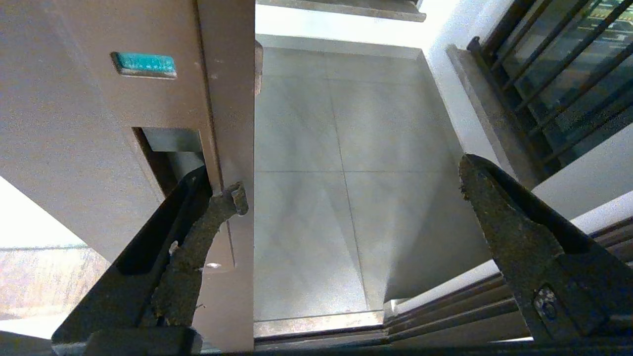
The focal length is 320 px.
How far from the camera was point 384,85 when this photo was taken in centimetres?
168.9

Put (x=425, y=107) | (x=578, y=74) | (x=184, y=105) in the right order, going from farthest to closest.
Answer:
1. (x=425, y=107)
2. (x=578, y=74)
3. (x=184, y=105)

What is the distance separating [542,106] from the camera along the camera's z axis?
128.9 centimetres

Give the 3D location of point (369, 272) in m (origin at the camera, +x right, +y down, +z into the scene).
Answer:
(0.197, 0.358, 1.251)

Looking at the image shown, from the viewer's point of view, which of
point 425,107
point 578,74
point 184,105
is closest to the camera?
point 184,105

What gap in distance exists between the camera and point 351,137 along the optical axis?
150.9 cm

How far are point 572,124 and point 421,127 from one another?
608mm

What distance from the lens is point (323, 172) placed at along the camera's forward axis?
1.403 metres

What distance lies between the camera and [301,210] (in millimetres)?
1307

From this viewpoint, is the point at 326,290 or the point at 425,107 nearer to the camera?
the point at 326,290

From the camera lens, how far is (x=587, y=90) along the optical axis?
1.112m

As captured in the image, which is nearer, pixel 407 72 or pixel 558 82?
pixel 558 82

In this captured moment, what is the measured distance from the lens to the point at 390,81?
5.605 ft

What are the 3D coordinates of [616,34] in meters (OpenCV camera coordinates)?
(0.965, -0.475, 1.035)

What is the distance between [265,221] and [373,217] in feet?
1.465

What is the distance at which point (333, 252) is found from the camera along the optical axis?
125.8 centimetres

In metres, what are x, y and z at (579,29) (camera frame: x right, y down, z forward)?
(0.929, -0.539, 1.133)

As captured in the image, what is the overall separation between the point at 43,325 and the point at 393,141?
56.37 inches

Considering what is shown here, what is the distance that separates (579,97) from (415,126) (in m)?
0.649

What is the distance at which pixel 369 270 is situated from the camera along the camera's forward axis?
1255mm

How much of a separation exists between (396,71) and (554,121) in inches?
31.30

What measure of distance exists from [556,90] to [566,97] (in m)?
0.049
